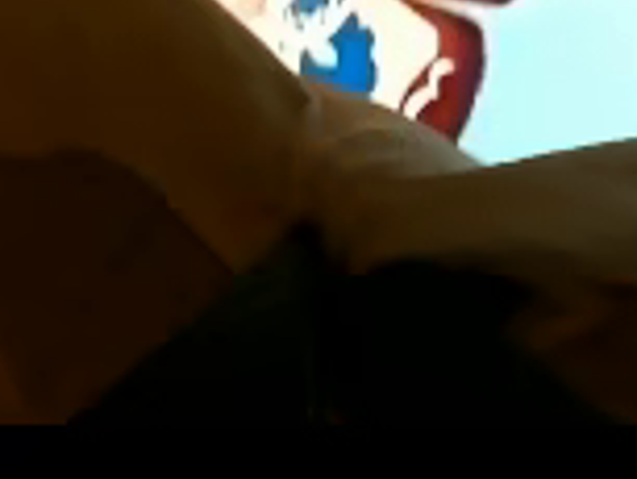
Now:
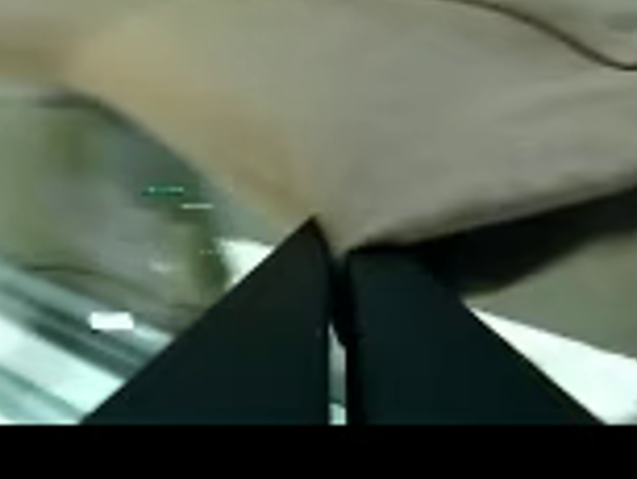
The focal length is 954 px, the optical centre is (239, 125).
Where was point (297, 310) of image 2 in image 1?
on the gripper
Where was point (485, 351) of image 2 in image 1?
on the gripper
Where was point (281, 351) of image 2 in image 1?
on the gripper
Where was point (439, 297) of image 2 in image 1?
on the gripper
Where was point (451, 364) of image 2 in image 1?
on the gripper
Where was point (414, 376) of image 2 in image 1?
on the gripper
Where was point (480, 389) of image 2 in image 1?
on the gripper
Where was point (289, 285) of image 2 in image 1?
on the gripper
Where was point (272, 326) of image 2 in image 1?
on the gripper
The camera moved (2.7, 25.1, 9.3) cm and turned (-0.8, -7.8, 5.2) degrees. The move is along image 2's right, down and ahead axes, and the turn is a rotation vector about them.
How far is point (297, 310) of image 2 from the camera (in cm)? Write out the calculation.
Match in image 1: it moves with the camera, so can't triangulate
Estimated depth ≈ 12.5 cm
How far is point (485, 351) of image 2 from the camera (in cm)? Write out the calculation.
Match in image 1: it moves with the camera, so can't triangulate
Estimated depth ≈ 11.3 cm
